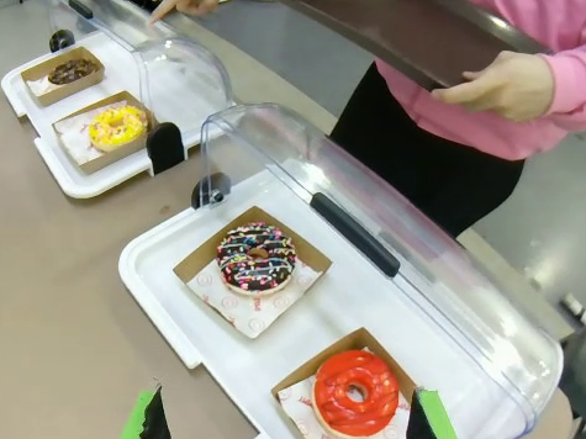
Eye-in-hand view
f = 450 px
Query: Check whether the width of the red glazed donut at (358, 371) is under 50 mm.
A) Yes
B) No
Result: B)
Query: What's the actual width across the dark sprinkled donut at (257, 255)?
A) 44 mm
B) 90 mm
Result: B)
Query: I'd like the distance from the camera to the dark sprinkled donut at (257, 255).
A) 521 mm
B) 763 mm
Result: A)
